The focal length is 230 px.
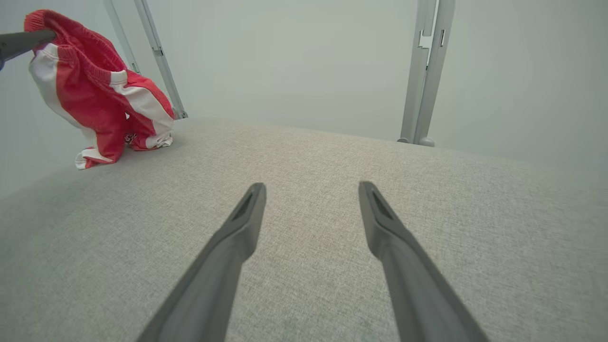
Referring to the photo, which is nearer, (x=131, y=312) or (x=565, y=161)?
(x=131, y=312)

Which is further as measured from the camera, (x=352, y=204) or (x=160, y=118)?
(x=160, y=118)

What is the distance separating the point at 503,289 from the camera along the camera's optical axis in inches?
6.28

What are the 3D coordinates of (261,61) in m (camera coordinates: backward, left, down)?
(-0.766, 0.135, -0.358)

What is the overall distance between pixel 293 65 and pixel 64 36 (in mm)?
537

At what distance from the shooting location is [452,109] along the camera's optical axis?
1.885ft

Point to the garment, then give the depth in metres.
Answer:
(95, 90), 0.329 metres

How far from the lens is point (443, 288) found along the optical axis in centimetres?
6.1

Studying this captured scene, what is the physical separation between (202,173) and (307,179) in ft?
0.497

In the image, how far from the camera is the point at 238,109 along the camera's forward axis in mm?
931

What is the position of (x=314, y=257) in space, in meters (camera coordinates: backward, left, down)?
(-0.197, -0.010, 0.073)

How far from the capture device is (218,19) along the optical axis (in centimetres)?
76.4

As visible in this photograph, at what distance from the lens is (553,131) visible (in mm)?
489

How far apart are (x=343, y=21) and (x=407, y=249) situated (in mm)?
656

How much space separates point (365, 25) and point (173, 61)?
817mm

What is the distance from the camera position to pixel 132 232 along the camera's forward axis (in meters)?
0.248

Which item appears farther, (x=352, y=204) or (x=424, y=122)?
(x=424, y=122)

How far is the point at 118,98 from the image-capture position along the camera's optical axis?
332 mm
